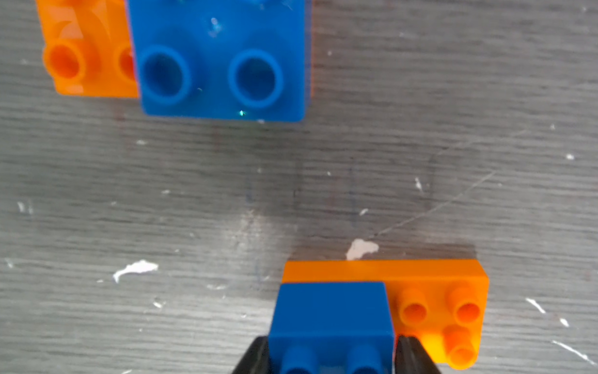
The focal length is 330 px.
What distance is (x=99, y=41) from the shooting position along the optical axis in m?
0.081

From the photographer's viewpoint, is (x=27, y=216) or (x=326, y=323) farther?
(x=27, y=216)

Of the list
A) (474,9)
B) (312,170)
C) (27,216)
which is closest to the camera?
(474,9)

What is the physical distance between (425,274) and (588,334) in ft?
0.221

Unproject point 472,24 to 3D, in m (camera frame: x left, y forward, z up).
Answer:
(-0.044, 0.075, 0.039)

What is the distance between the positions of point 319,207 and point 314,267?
0.019 meters

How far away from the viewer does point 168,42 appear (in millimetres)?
60

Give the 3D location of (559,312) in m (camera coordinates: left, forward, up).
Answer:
(-0.089, 0.101, -0.040)

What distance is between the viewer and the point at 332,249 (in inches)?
4.13

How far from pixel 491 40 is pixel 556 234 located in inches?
2.36

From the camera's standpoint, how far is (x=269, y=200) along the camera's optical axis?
0.102 metres

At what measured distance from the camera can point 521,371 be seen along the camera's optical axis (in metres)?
0.113

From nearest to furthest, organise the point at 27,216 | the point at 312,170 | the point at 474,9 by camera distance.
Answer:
the point at 474,9
the point at 312,170
the point at 27,216

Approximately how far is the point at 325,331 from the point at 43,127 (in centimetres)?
9.5

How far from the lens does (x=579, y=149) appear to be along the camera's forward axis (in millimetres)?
81

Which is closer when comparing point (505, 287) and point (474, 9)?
point (474, 9)

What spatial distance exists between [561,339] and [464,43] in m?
0.103

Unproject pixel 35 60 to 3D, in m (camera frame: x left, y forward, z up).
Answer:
(0.069, 0.097, 0.032)

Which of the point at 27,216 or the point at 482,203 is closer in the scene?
the point at 482,203

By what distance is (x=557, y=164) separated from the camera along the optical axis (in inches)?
3.30

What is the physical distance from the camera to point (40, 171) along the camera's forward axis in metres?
0.109

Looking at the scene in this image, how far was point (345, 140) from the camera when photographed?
0.300ft

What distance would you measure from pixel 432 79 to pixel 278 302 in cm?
7.1
